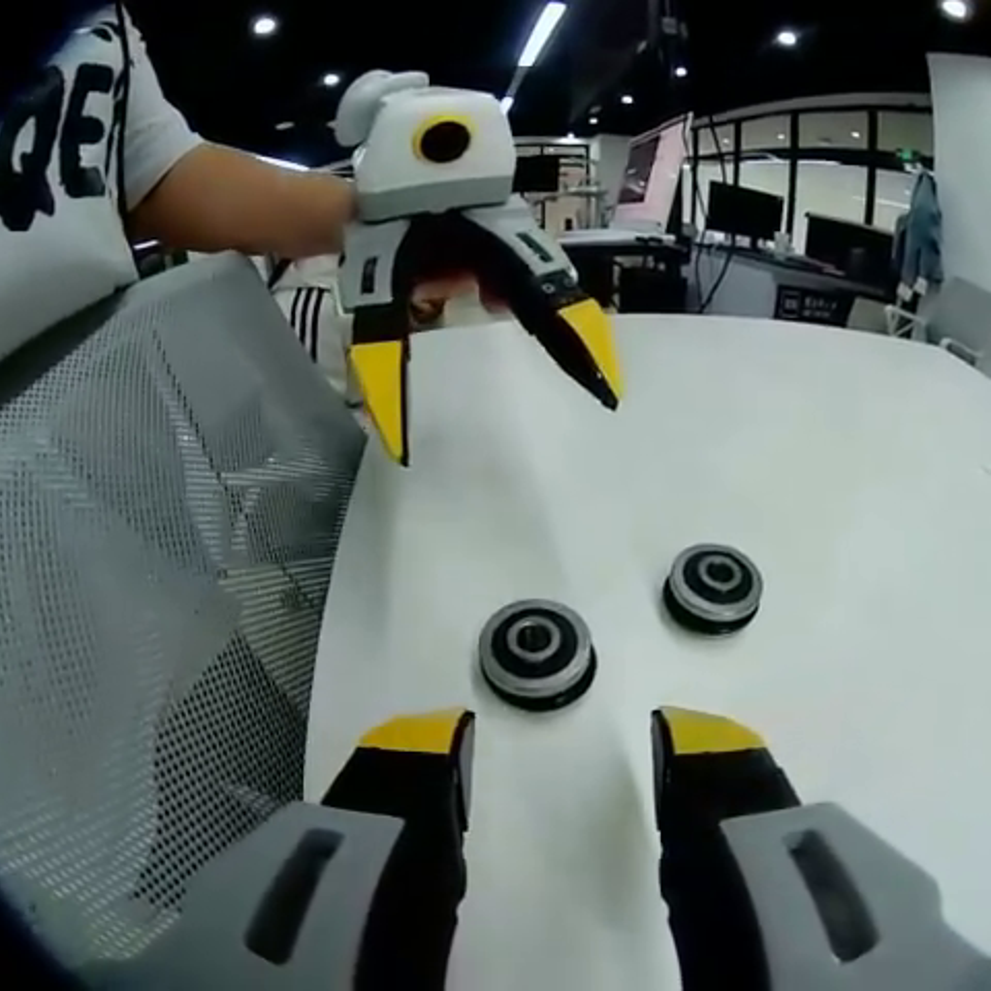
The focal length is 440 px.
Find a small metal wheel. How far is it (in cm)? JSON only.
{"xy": [535, 645], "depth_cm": 15.2}
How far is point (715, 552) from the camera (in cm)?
18.6
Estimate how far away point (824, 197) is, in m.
2.310
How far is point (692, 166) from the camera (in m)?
3.282
